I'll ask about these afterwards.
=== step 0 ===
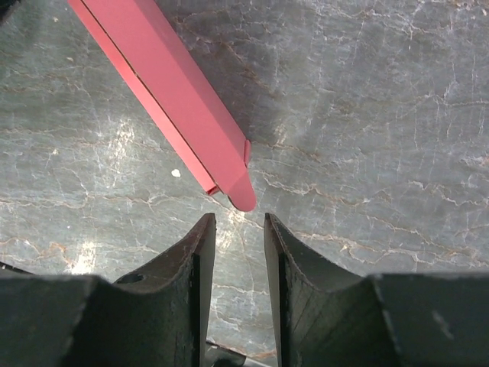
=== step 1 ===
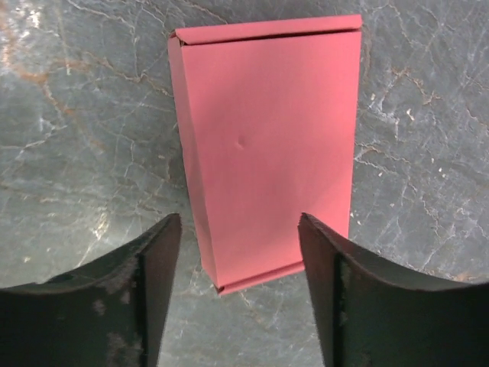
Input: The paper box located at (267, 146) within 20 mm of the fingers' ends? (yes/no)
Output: No.
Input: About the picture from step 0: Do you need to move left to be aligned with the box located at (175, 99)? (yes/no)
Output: Yes.
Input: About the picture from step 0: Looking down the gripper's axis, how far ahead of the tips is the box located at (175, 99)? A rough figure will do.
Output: 35 mm.
